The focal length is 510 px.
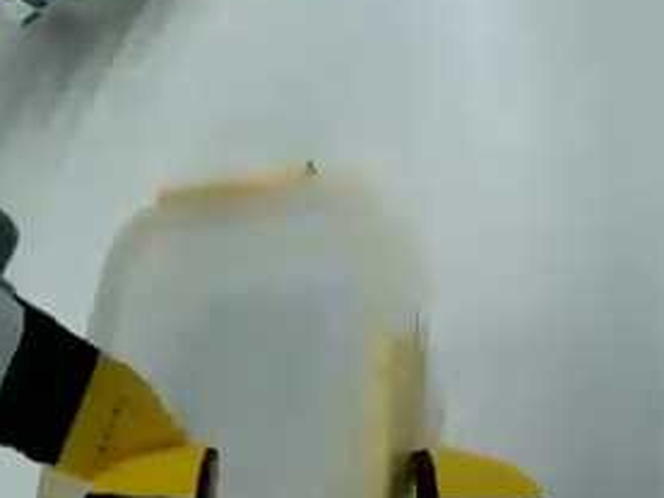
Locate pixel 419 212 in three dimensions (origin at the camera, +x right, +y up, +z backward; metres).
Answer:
(0.039, 0.016, -0.221)

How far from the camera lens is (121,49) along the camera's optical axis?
411mm

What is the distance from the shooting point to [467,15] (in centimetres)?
26.8

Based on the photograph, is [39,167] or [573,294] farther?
[39,167]

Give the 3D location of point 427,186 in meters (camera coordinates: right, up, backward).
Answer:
(0.043, 0.028, -0.226)

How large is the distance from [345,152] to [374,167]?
0.02m

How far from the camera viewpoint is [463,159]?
0.23 meters

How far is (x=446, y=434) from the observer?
175 millimetres

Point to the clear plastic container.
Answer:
(253, 415)

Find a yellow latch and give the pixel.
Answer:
[241, 191]

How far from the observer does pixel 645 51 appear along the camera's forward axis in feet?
0.70

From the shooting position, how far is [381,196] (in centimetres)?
23.3

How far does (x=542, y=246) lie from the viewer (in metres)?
0.19

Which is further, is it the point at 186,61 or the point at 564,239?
the point at 186,61

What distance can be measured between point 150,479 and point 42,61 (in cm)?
56.5

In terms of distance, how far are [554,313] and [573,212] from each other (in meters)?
0.04

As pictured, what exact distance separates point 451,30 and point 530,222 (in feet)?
0.44

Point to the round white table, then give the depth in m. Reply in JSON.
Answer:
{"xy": [638, 150], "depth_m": 0.193}

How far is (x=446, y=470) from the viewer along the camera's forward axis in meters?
0.10

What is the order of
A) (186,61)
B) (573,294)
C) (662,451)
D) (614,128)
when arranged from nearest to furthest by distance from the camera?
(662,451) < (573,294) < (614,128) < (186,61)
